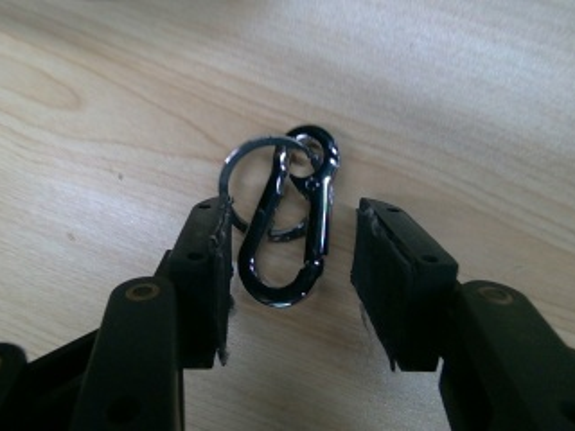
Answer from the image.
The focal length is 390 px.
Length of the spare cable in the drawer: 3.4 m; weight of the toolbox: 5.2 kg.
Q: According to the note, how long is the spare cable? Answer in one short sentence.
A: The spare cable is 3.4 m long.
Q: Give me the depth of the spot at pixel (365,184). Measure in inches. Tell me briefly.
A: 4.4 in.
Q: How far back from the lens is the pale wooden table at (17,117), in inches? Answer in a sentence.
A: The depth is 4.4 in.
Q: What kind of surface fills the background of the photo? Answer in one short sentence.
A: It is a pale surface with a wood grain.
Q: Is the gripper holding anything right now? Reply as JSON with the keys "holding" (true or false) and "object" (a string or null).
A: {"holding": false, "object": null}
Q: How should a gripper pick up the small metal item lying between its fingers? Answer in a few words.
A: Pinch it across its narrow sides.
